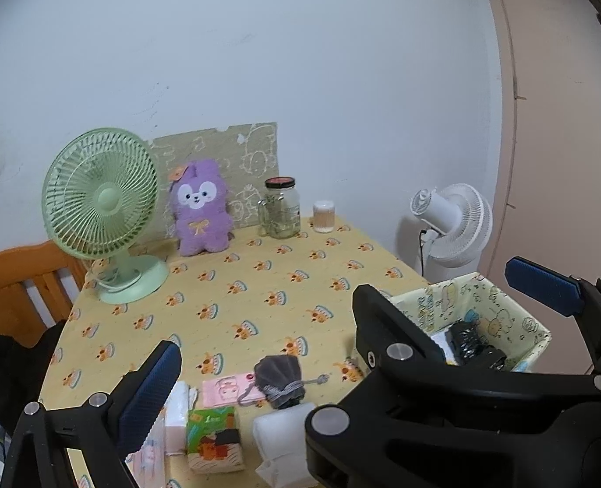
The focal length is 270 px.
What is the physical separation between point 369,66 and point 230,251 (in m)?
0.662

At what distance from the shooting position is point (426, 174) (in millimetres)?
893

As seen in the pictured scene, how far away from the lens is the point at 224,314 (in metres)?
0.410

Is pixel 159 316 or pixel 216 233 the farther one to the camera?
pixel 216 233

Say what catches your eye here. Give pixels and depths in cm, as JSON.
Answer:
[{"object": "pale wall", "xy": [284, 50], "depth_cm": 56.7}, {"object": "purple plush", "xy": [200, 212], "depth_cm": 56.5}]

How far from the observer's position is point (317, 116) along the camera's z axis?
0.678 m

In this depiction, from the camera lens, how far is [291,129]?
26.33 inches

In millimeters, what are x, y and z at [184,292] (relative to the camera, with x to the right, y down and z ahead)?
(-216, 88, 464)

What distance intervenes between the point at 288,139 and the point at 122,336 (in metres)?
0.595

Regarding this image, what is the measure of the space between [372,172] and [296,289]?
1.694 ft

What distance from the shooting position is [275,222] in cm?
64.3

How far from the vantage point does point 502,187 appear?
38.31 inches

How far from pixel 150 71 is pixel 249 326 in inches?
24.16

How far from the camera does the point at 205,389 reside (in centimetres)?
27.0

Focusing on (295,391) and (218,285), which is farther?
(218,285)

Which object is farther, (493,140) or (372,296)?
(493,140)

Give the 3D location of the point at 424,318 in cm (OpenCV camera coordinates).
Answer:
(15.7, 9.0, 30.4)

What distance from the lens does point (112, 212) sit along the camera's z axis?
1.105 ft
